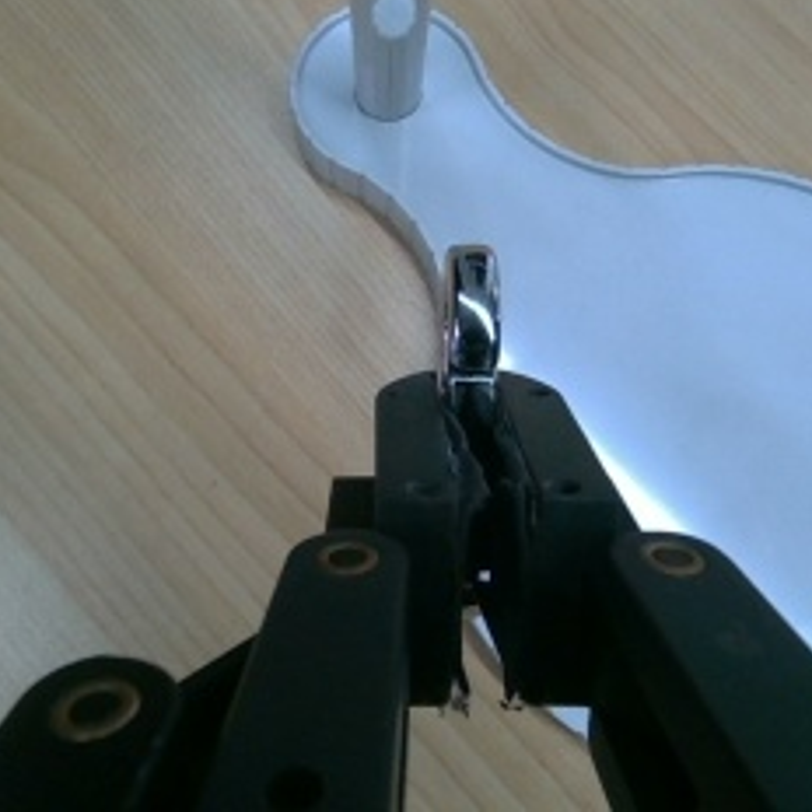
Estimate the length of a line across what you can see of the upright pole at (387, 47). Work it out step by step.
Actual span ≈ 1.8 cm
Edges: (355, 47), (425, 47)
Span in the image = 425 − 355 = 70 px
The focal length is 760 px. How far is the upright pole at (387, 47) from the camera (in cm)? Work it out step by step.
Distance from the camera = focal length × actual span / span in the image = 760 × 1.8 / 70 = 19.5 cm
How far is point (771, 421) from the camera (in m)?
0.209
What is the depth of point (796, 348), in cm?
21.4
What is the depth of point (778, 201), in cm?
22.1
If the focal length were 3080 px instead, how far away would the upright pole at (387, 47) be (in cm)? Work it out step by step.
Distance from the camera = focal length × actual span / span in the image = 3080 × 1.8 / 70 = 79.2 cm
